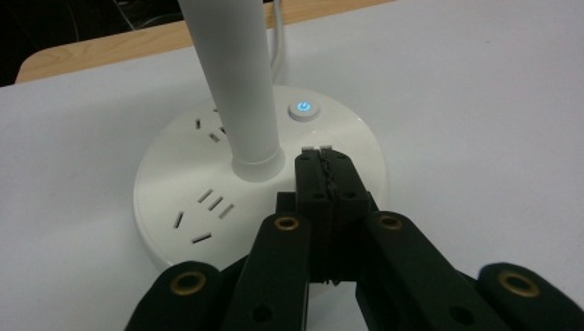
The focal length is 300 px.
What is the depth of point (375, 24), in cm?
26.7
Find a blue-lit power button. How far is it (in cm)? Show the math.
Location: (303, 109)
Edges: (288, 111), (318, 111)
Apparent size = 318 - 288 = 30 px
Physical size ≈ 1.6 cm
Distance = focal length × physical size / apparent size = 300 × 1.6 / 30 = 16.0 cm
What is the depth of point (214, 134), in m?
0.151
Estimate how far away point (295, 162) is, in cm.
10.4
